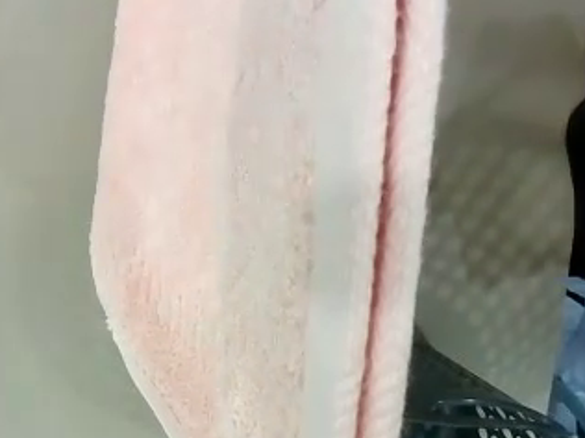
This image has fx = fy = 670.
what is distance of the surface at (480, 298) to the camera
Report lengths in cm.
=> About 55.2 cm from the camera.
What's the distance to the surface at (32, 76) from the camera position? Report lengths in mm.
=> Its depth is about 474 mm.
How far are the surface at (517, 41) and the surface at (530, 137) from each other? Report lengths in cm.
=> 8.1 cm or so.
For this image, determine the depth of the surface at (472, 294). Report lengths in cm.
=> The camera is 55.0 cm from the surface at (472, 294).
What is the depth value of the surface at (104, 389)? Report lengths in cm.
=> I'd estimate 52.1 cm.
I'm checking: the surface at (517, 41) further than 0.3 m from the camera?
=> Yes
